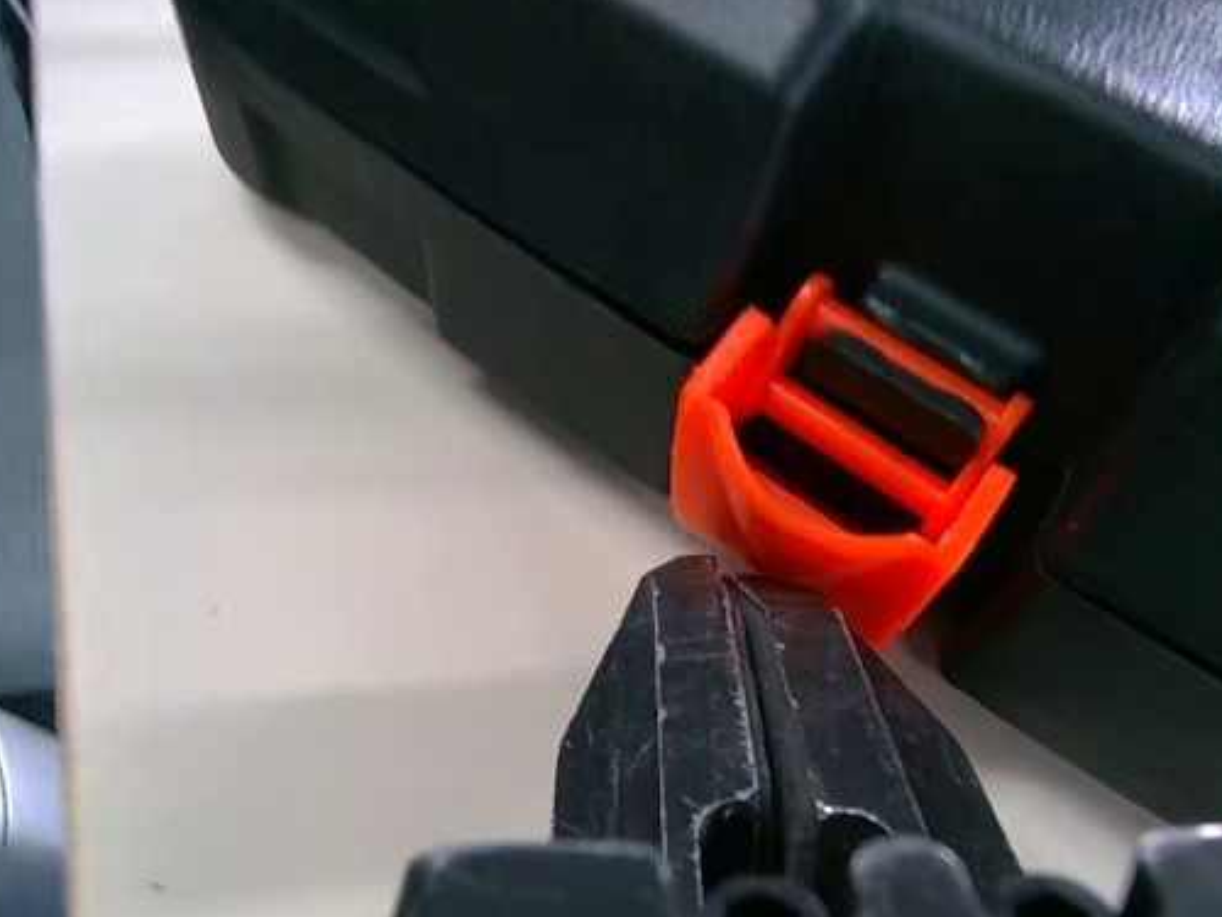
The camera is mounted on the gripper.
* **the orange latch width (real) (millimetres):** 28
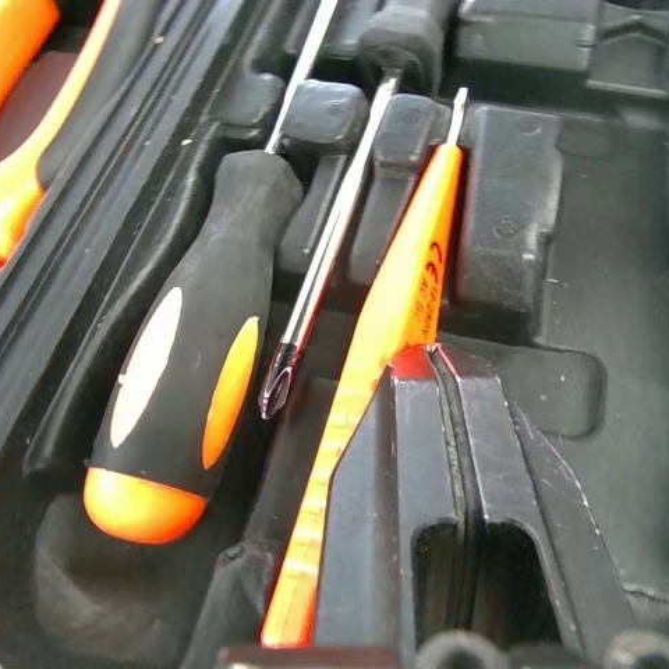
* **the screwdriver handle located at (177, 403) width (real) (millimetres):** 23
